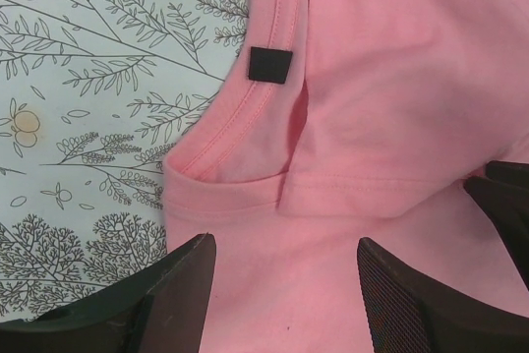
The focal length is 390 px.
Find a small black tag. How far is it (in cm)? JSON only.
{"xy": [268, 62], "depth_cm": 19.0}
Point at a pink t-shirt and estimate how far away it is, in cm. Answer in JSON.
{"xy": [435, 69], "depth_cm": 21.5}
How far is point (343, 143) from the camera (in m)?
0.208
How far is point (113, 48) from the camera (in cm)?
17.5
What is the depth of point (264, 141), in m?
0.202
